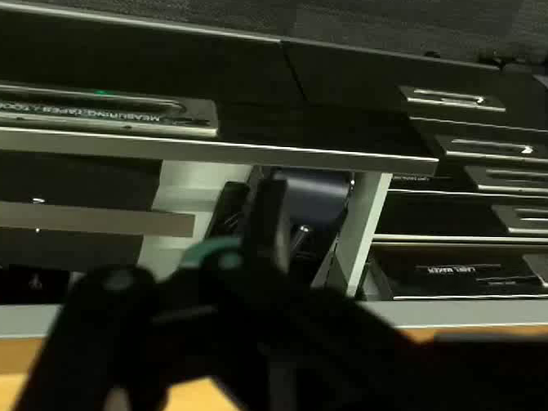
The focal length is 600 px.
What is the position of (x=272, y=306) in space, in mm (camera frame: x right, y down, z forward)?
(0, 16, 95)

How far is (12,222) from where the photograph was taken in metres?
0.532

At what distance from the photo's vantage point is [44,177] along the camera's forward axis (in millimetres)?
526

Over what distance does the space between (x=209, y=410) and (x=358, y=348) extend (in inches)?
18.96

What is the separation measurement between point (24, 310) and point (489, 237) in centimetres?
50.9

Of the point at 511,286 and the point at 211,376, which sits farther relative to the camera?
the point at 511,286

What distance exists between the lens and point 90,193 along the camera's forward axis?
0.539m

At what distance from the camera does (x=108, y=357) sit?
92 mm

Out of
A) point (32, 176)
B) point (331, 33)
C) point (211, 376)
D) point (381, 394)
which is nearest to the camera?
point (381, 394)

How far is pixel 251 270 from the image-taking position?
114 millimetres

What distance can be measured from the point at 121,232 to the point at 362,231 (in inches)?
9.07

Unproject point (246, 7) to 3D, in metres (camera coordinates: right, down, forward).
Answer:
(-0.063, -0.457, 1.380)

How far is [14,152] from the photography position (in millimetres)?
519

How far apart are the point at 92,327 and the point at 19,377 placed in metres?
0.416

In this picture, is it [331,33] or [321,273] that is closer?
[321,273]

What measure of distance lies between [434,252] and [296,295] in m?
0.629

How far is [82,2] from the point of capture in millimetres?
1334

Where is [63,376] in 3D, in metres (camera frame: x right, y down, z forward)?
(-0.029, 0.024, 0.089)

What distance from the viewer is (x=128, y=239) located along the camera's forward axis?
568 millimetres

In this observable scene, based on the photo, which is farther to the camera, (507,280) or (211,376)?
(507,280)

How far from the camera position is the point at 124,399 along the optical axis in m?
0.086

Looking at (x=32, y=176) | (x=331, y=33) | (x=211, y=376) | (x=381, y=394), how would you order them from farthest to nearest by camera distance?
(x=331, y=33)
(x=32, y=176)
(x=211, y=376)
(x=381, y=394)
